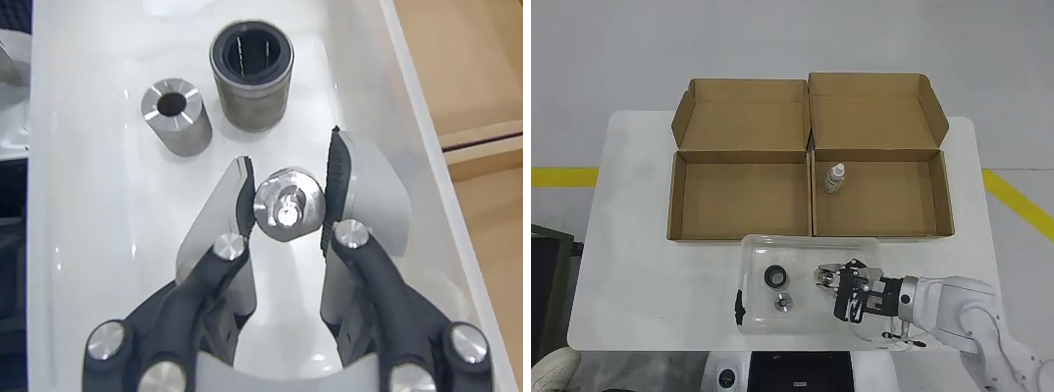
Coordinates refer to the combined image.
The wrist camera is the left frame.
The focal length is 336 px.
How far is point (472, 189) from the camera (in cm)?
26.3
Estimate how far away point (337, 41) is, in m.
0.28
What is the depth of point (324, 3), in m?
0.27
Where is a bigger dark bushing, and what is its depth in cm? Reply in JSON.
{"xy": [251, 84], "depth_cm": 20.0}
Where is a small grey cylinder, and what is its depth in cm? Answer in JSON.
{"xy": [176, 117], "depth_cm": 21.2}
